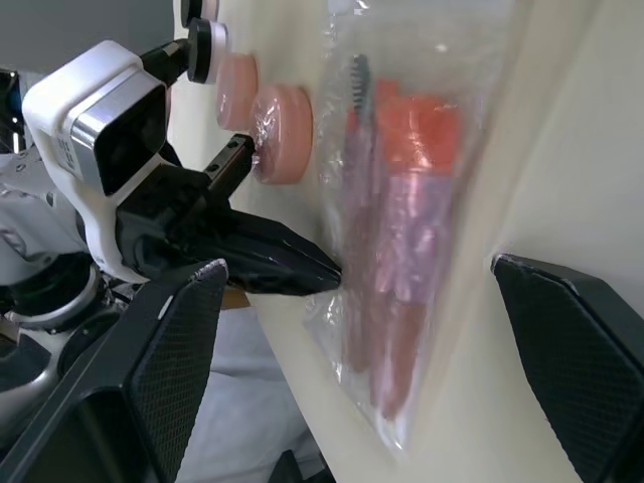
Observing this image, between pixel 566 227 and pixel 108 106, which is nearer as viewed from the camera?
pixel 566 227

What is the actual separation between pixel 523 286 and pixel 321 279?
7.8 centimetres

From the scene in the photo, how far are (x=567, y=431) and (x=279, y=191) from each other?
18.5 cm

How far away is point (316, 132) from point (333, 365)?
105mm

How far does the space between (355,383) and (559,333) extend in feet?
0.302

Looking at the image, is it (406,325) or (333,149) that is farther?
(333,149)

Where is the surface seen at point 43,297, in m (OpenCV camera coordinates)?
(-0.191, 0.041, 0.266)

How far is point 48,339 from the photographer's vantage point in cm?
28.7

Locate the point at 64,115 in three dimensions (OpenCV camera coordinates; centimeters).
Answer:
(-7.9, -3.7, 11.9)

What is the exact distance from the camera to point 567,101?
0.262ft

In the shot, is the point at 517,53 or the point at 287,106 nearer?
the point at 517,53

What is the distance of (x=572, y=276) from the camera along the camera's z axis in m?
0.074

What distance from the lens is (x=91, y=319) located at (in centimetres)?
29.3

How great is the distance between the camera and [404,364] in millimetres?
124

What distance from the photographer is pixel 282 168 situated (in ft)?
0.630

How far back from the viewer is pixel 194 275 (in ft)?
0.280

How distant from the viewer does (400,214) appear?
106 millimetres
